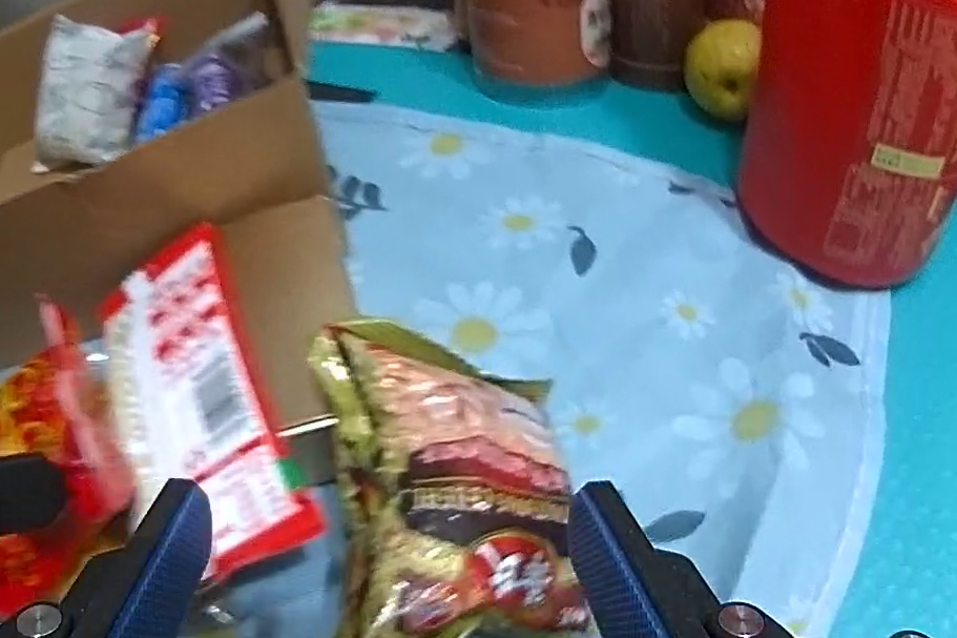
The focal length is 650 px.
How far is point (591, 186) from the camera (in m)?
0.275
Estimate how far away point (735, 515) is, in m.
0.163
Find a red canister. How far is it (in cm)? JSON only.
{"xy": [877, 68], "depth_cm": 15.4}
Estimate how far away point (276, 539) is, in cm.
14.8
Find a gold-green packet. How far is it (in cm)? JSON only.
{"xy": [456, 490], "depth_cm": 14.2}
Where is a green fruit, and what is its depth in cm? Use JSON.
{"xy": [722, 68], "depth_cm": 27.8}
